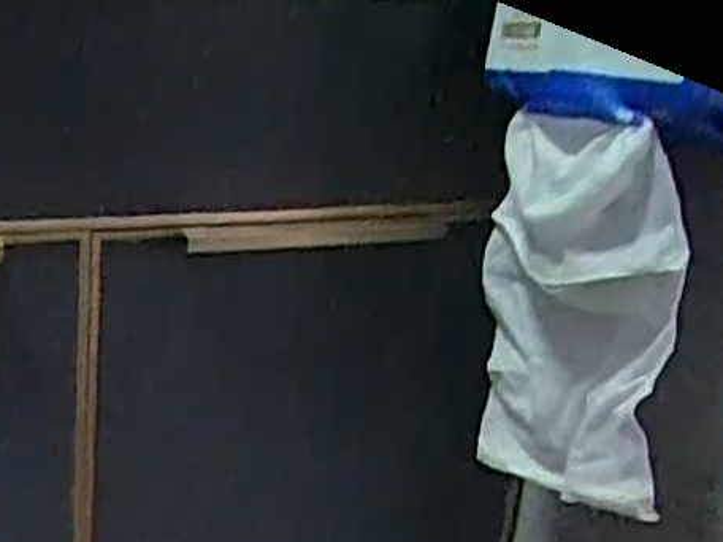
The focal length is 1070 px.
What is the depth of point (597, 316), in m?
0.667
